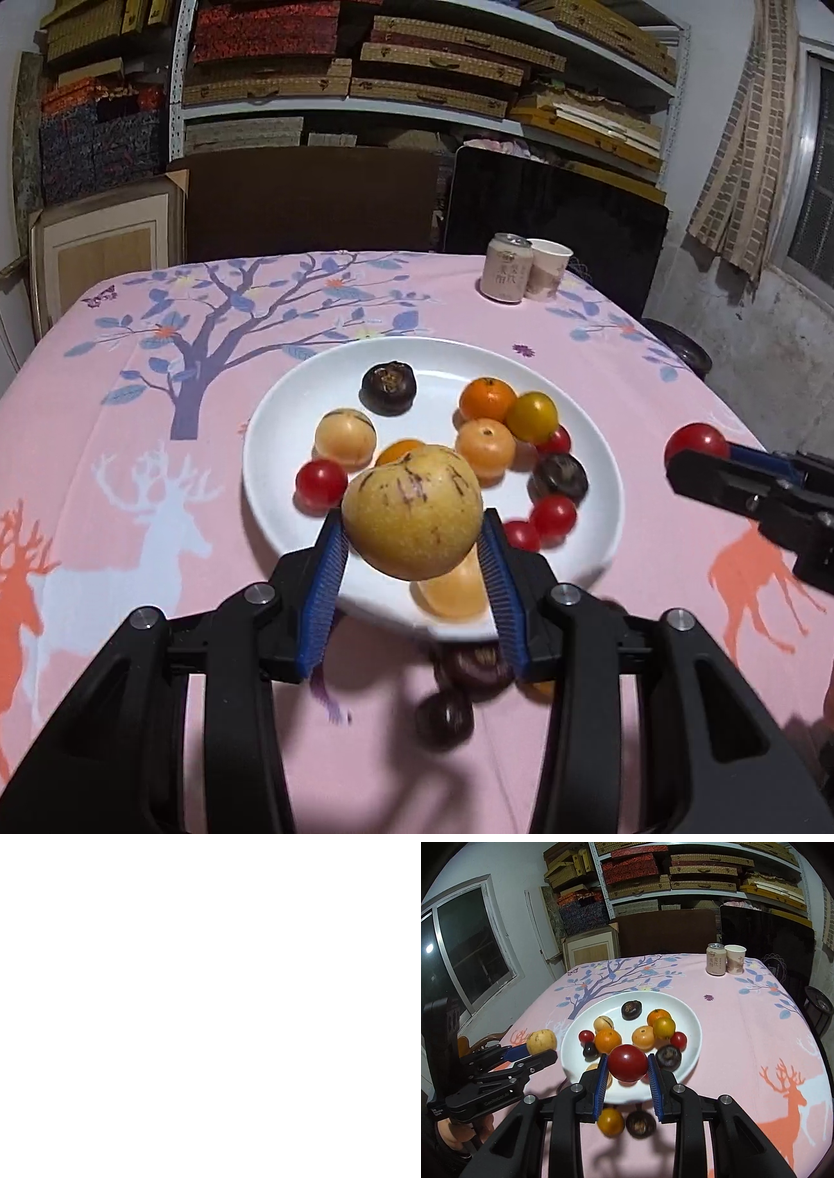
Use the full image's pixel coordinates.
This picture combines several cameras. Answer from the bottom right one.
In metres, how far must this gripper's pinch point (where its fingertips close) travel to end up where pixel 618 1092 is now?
0.12

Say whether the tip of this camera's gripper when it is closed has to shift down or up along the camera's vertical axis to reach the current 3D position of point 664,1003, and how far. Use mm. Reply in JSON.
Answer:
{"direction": "up", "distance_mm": 68}

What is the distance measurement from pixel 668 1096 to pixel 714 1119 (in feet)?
0.10

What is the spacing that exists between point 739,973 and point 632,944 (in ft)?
3.49

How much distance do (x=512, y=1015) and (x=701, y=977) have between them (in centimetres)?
143.6

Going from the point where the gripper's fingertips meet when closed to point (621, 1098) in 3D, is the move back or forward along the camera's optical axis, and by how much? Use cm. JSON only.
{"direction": "forward", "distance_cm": 6.8}

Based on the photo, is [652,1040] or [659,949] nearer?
[652,1040]

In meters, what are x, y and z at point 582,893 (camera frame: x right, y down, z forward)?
(-0.510, -1.363, 1.288)

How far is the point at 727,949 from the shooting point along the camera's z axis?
397mm

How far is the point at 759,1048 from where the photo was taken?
215 millimetres

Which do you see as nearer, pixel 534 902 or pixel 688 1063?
pixel 688 1063

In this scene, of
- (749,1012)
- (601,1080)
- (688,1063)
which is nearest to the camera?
(601,1080)

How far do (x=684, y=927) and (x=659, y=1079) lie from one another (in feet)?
4.28

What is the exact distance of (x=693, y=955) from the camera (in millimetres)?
548

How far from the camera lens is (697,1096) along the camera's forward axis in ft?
0.23

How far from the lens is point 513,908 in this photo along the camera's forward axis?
88.6cm

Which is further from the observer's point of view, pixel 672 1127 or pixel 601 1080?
pixel 672 1127

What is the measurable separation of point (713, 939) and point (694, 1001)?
103.3 cm

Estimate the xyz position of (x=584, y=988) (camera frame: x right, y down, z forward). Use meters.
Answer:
(-0.150, -0.101, 0.523)

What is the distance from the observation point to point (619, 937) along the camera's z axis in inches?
50.45

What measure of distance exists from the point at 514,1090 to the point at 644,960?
0.59 meters

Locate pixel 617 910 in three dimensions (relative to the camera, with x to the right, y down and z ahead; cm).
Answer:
(-9.7, -96.2, 119.0)

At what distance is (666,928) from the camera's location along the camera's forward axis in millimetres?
1117

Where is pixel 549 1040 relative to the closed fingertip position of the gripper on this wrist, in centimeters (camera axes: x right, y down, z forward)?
(-9.4, -1.1, 4.0)

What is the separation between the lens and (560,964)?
1.58 meters

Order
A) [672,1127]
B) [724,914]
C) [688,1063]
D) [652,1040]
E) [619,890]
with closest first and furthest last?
1. [672,1127]
2. [688,1063]
3. [652,1040]
4. [724,914]
5. [619,890]

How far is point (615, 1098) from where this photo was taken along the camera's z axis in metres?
0.19
